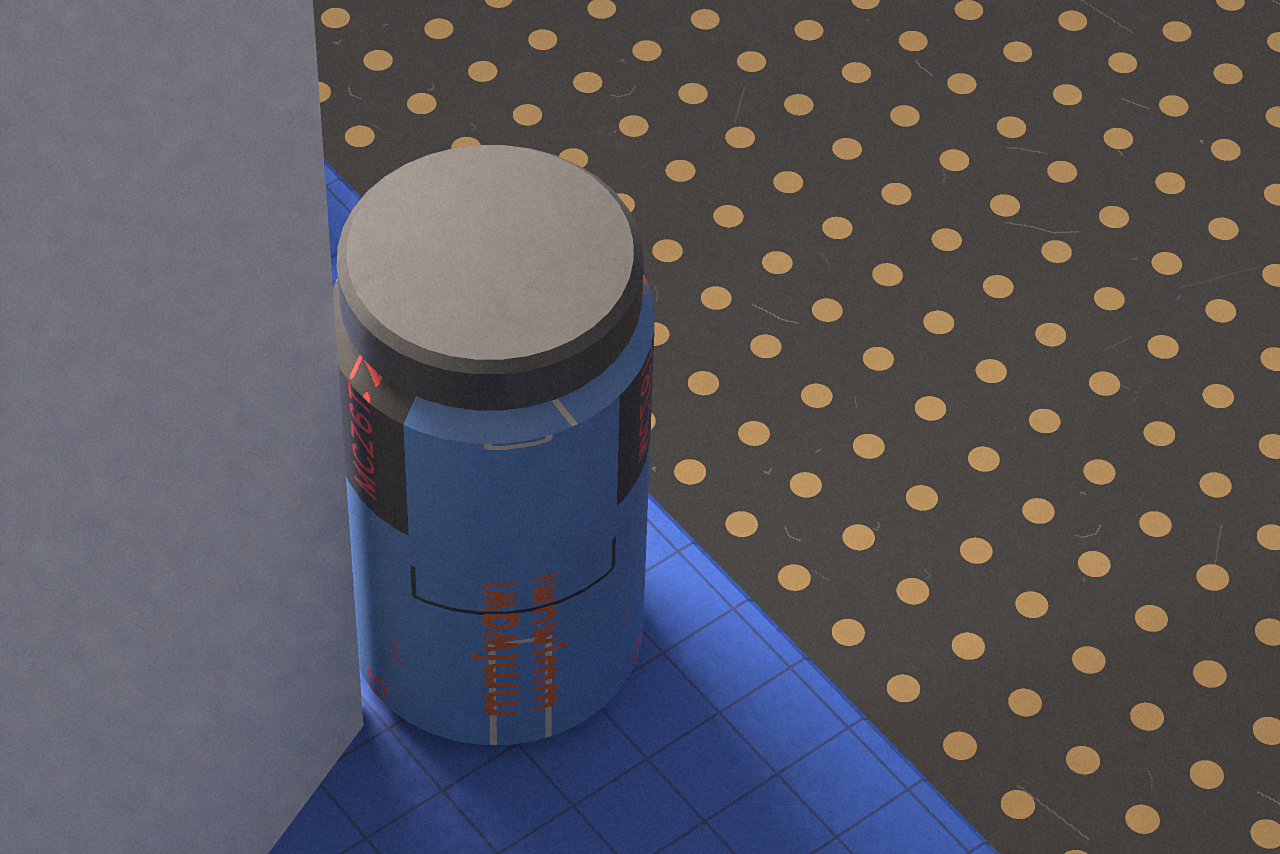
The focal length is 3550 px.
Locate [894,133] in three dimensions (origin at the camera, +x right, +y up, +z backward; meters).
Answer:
(0.146, 0.168, -2.033)

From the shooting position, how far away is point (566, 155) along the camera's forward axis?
79.38 inches

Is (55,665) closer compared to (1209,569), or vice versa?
(55,665)

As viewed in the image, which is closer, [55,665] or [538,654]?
[55,665]

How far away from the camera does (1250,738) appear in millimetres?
1775

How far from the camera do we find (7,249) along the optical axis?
1.805 ft

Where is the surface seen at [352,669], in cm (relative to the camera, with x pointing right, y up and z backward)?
(-6.2, -5.2, -76.4)

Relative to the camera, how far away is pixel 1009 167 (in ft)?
6.620

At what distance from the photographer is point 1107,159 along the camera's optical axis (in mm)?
2023

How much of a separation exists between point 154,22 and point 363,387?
150mm

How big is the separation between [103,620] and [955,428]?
128.7cm

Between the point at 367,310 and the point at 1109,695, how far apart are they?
3.775 feet

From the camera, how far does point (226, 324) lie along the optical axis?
63.4cm

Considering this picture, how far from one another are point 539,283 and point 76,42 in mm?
167

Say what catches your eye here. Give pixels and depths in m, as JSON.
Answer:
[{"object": "jar", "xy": [495, 440], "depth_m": 0.693}]

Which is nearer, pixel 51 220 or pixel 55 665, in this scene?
pixel 51 220

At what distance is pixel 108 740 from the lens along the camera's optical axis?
662mm

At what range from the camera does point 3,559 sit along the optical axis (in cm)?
59.2
